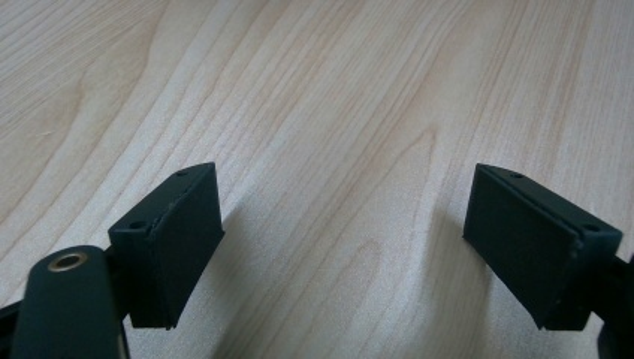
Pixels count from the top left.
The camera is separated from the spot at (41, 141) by 12 centimeters.
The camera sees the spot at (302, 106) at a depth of 12 centimeters.
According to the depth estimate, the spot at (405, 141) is 12 centimeters from the camera.
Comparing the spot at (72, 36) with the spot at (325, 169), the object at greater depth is the spot at (72, 36).
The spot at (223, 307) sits 9 centimeters from the camera.
